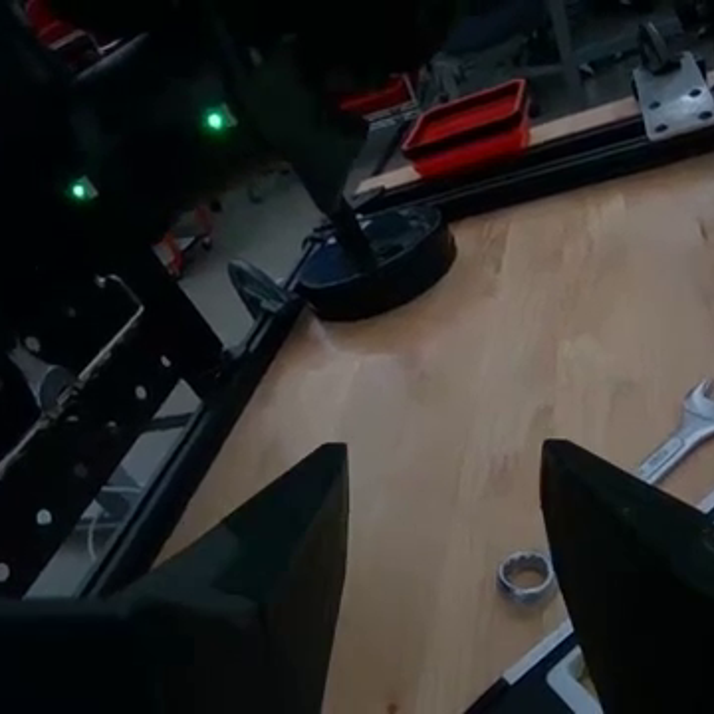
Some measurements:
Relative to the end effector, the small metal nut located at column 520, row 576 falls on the right.
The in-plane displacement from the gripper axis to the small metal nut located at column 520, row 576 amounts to 4 centimeters to the right and 11 centimeters down.
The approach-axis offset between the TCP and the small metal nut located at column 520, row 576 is 12 centimeters.
